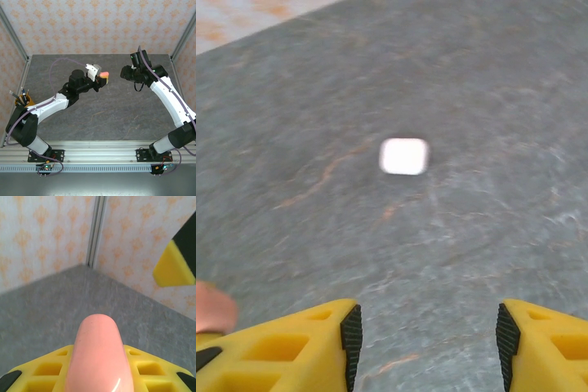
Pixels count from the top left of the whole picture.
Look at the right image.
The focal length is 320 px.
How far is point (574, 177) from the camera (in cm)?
33.4
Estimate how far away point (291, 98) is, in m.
0.492
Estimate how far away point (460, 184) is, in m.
0.375
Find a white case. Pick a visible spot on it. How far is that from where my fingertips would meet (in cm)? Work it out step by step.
Where the fingertips would meet: at (429, 313), depth ≈ 9.3 cm
White case: at (403, 155), depth ≈ 38.4 cm
Ahead = object depth − fingertip depth = 38.4 − 9.3 = 29.1 cm
Right of the fingertips ≈ -2.9 cm
Down from the fingertips ≈ -8.0 cm
Total distance = √(ahead² + right² + down²) = √(29.1² + (-2.9)² + (-8.0)²) = 30.3 cm
